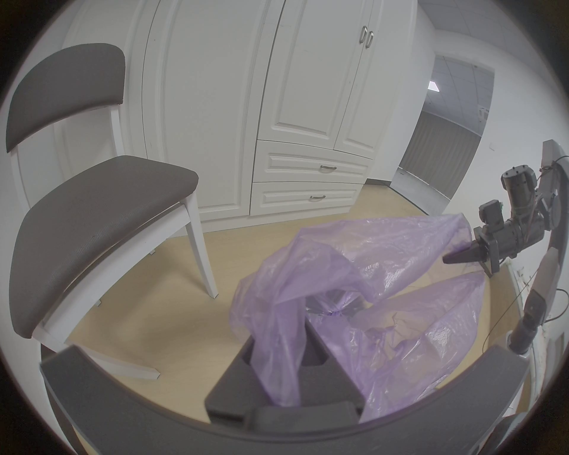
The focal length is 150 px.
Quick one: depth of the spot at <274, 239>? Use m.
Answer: About 0.79m.
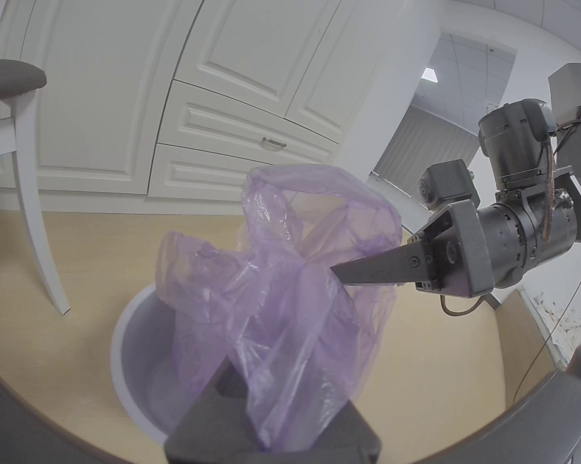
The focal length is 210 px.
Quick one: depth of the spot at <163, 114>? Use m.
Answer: About 0.44m.
